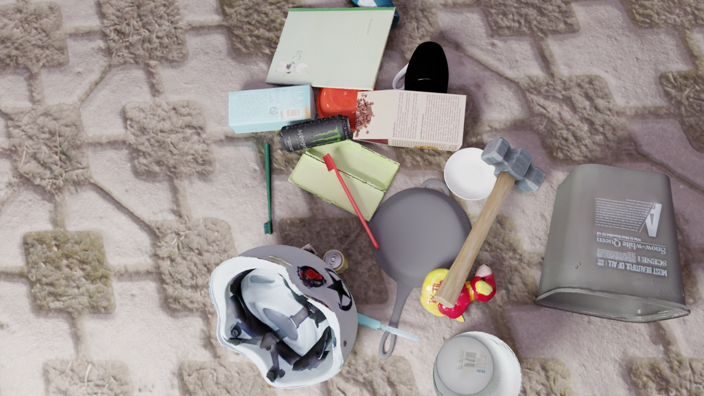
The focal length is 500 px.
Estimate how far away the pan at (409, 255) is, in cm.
95.2
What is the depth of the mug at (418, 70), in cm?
101.0
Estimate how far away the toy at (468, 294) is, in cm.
90.9
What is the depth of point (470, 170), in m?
0.962
